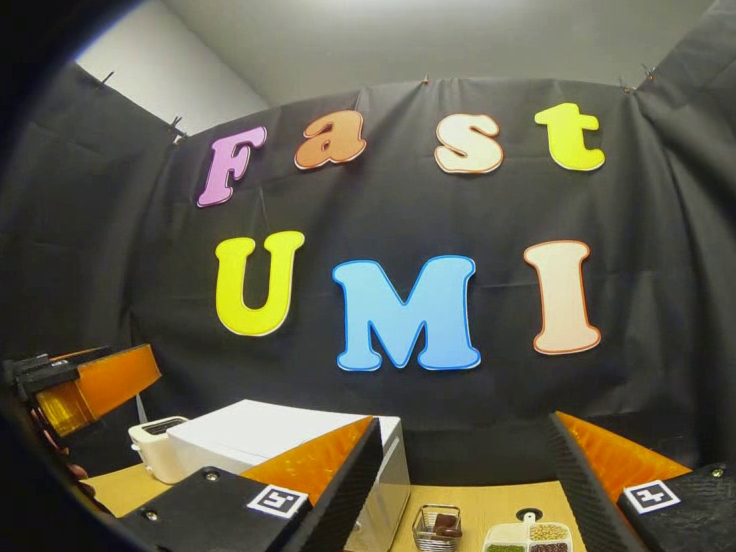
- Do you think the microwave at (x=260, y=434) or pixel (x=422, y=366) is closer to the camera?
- the microwave at (x=260, y=434)
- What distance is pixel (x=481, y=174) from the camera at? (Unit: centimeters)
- 74.2 cm
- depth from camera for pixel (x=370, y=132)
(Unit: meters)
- 0.845 m
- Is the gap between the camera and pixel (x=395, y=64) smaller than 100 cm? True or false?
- false
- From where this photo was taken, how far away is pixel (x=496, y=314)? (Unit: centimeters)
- 67.4 cm
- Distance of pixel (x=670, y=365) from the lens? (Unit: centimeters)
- 46.2 cm
